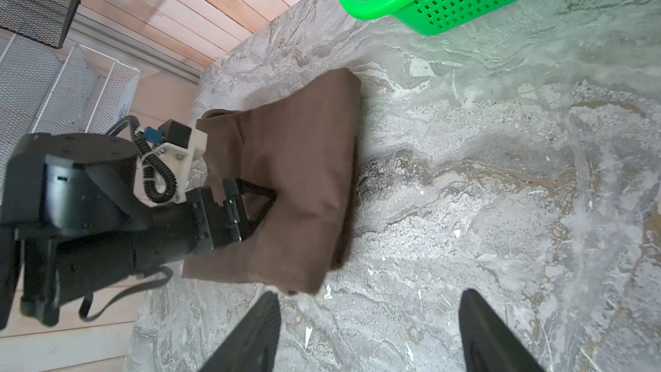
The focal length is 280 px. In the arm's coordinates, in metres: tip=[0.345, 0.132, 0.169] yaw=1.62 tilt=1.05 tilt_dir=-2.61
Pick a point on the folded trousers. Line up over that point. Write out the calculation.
Folded trousers: at (296, 167)
Where the gripper would land: (498, 288)
Offset right in the picture ~ -0.197 m
Offset up in the picture ~ 0.121 m
Picture right, in the arm's axes = (cos(yaw), sin(yaw)) = (cos(1.62), sin(1.62)) = (-0.049, 0.999)
Picture up, in the arm's axes = (-sin(yaw), cos(yaw)) = (-0.999, -0.049)
Move = offset right * picture right + offset up * picture up = -0.197 * (-0.049, 0.999) + 0.121 * (-0.999, -0.049) = (-0.111, -0.203) m
Goal = tip + move = (0.345, 0.132) + (-0.111, -0.203) = (0.234, -0.071) m
Distance to move = sqrt((-0.111)**2 + (-0.203)**2) = 0.231 m
Lined up before moving (within 0.02 m)? 0.231 >= 0.02, so no
